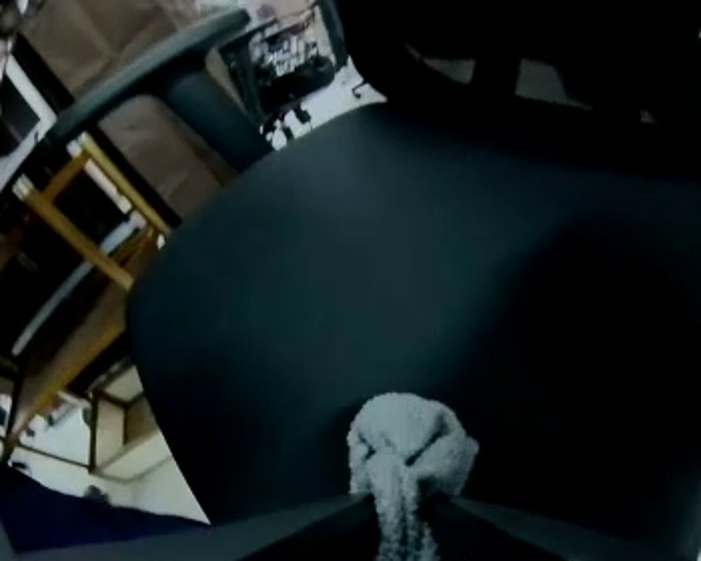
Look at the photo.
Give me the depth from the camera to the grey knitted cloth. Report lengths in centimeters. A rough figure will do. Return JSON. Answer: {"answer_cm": 10}
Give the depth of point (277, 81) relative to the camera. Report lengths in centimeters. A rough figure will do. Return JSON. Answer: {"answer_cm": 112}
